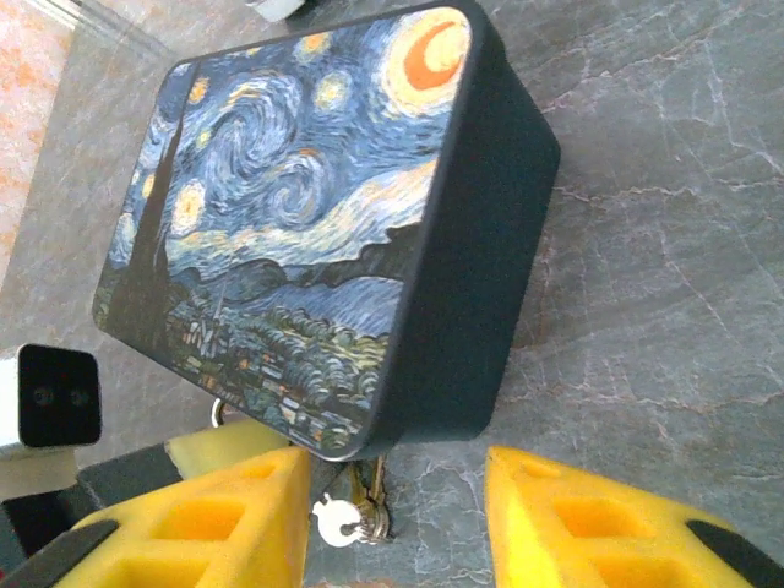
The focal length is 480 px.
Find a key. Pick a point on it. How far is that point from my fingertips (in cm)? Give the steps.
Where the fingertips would meet: at (398, 470), depth ~ 9.3 cm
Key: at (341, 529), depth ~ 19.2 cm
Ahead = object depth - fingertip depth = 19.2 - 9.3 = 9.9 cm
Right of the fingertips ~ -2.3 cm
Down from the fingertips ~ 6.2 cm
Straight-line distance = sqrt(ahead**2 + right**2 + down**2) = sqrt(9.9**2 + (-2.3)**2 + 6.2**2) = 11.9 cm
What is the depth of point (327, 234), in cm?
13.8
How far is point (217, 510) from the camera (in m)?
0.072
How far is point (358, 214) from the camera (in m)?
0.133
